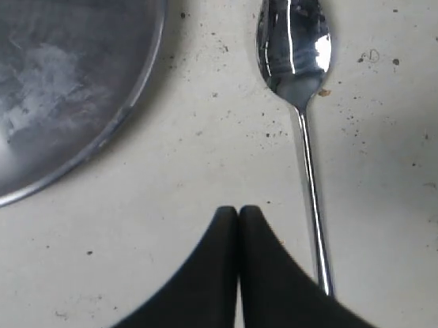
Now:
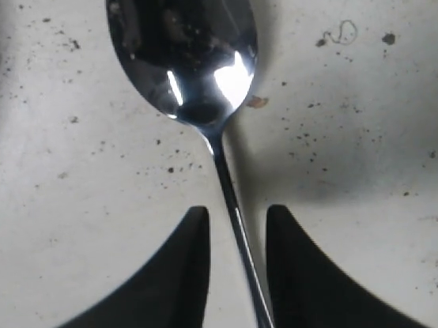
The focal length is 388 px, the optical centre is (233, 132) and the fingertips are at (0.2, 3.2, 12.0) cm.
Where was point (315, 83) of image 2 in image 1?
[357, 84]
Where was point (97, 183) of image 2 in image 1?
[220, 141]
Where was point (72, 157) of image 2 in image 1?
[207, 120]
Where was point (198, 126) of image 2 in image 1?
[293, 99]
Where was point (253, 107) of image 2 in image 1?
[321, 95]
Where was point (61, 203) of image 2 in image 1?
[193, 154]
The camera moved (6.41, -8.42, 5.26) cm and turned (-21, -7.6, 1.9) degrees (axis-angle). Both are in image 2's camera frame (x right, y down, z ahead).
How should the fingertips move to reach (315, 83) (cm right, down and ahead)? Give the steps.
In image 1: (357, 84)
Lens distortion: small
With the camera's turn undone = (357, 84) rotated by (21, 7.6, -1.9) degrees = (434, -89)
Shift in y = -89 - 83 = -172 px
Pixels from centre = -89 - 132 = -221 px
Depth = (focal length × move down - pixels from centre × move ahead) / shift = (388 × (-8.42) - (-221) × 5.26) / (-172) = (-3266.96 - (-1162.46)) / (-172) = -2104.5 / (-172) = 12.2 cm
Right of the camera = (x - centre x) × depth / focal length = (315 - 233) × 12.2 / 388 = 2.6 cm
Down from the camera = (y - centre y) × depth / focal length = (83 - 132) × 12.2 / 388 = -1.5 cm
From the fingertips = (right, down, depth) - fingertips = (2.6, -1.5, 12.2) - (0.2, 3.2, 12.0) = (2.4, -4.7, 0.2) cm
Between the fingers? no
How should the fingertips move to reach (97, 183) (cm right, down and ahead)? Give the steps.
In image 1: (220, 141)
Lens distortion: small
With the camera's turn undone = (220, 141) rotated by (21, 7.6, -1.9) degrees = (271, -8)
Shift in y = -8 - 183 = -191 px
Pixels from centre = -8 - 132 = -140 px
Depth = (focal length × move down - pixels from centre × move ahead) / shift = (388 × (-8.42) - (-140) × 5.26) / (-191) = (-3266.96 - (-736.4)) / (-191) = -2530.56 / (-191) = 13.2 cm
Right of the camera = (x - centre x) × depth / focal length = (97 - 233) × 13.2 / 388 = -4.6 cm
Down from the camera = (y - centre y) × depth / focal length = (183 - 132) × 13.2 / 388 = 1.7 cm
From the fingertips = (right, down, depth) - fingertips = (-4.6, 1.7, 13.2) - (0.2, 3.2, 12.0) = (-4.8, -1.5, 1.2) cm
Between the fingers? no
